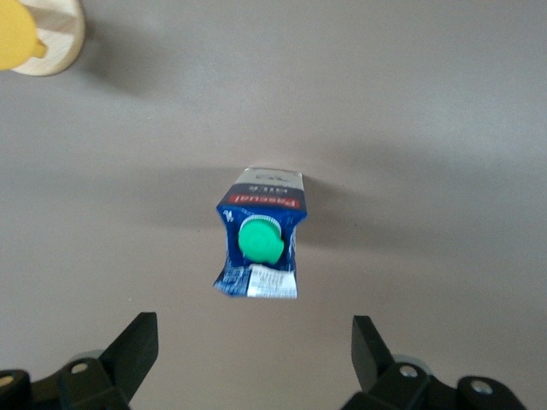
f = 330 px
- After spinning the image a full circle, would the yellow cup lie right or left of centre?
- left
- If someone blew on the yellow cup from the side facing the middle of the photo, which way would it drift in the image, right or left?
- left
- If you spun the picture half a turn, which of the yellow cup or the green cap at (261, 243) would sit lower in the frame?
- the yellow cup
